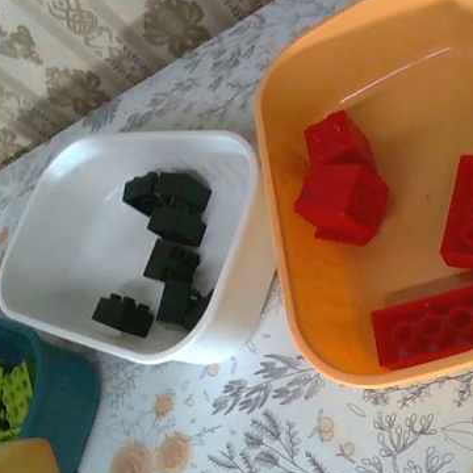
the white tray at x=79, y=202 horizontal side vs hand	Left
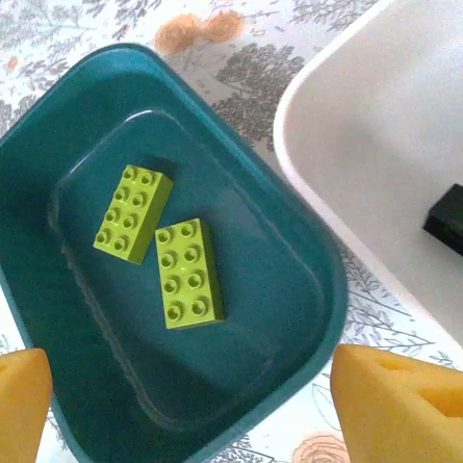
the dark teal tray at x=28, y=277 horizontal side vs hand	Left
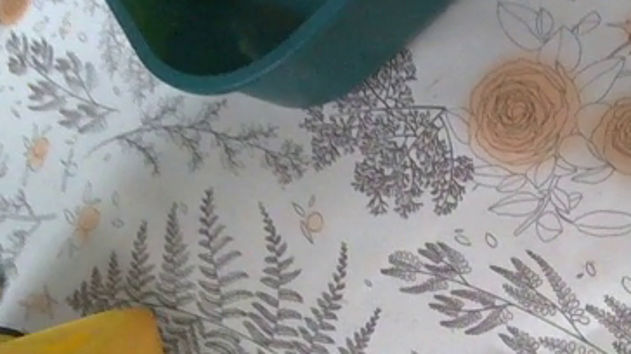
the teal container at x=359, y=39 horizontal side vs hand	Left
